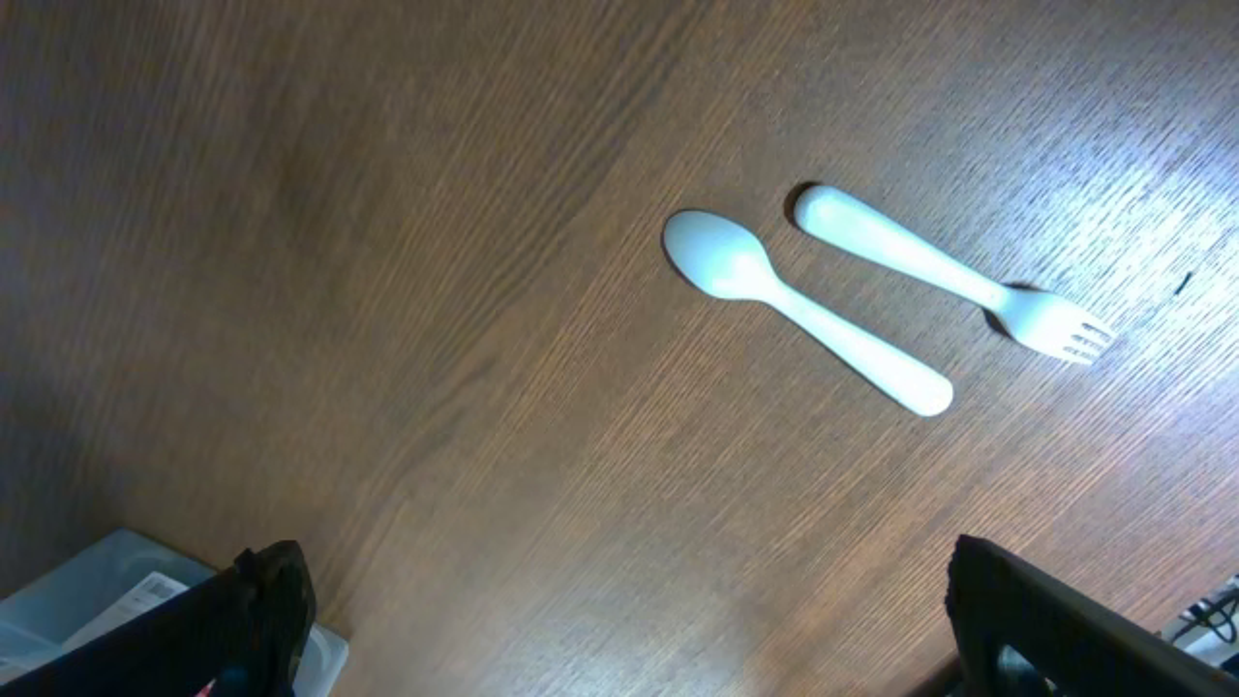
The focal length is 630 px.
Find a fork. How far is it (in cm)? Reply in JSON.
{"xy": [1052, 326], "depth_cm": 27.7}
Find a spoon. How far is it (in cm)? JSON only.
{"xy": [717, 252], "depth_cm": 28.2}
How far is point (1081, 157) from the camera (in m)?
0.263
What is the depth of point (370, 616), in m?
0.393
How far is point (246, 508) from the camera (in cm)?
37.4
